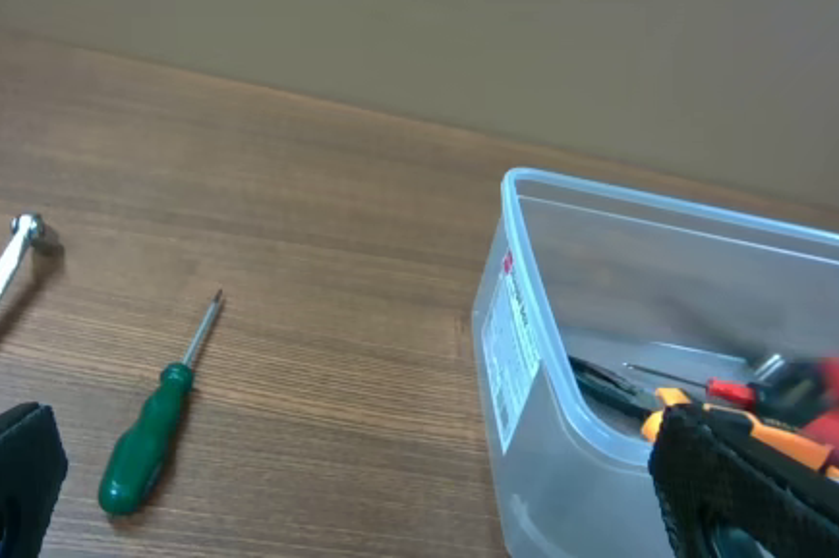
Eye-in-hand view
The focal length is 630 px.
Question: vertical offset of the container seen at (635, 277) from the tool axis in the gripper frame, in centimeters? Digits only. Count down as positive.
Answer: 12.4

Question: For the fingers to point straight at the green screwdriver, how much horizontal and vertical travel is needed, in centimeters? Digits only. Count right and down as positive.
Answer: (-8.8, 12.4)

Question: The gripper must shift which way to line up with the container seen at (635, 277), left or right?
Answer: right

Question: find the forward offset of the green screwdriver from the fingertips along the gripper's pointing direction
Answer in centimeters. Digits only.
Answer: 11.5

